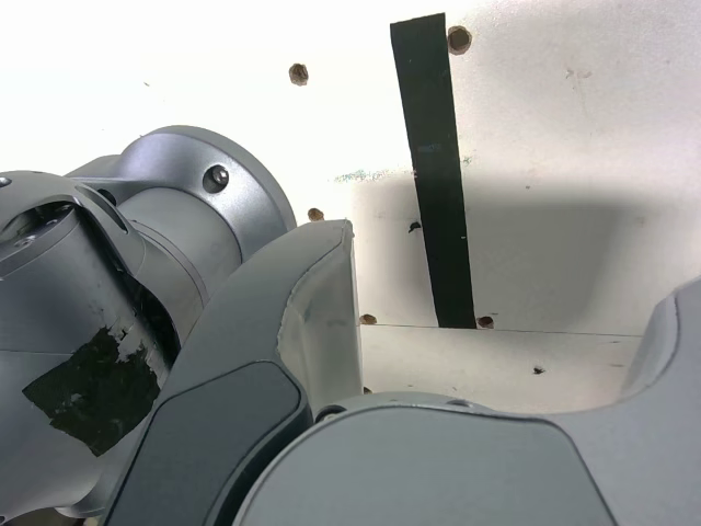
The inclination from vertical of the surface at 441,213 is 89 degrees.
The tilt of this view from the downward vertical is 40 degrees.
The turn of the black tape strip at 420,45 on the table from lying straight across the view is 76 degrees.
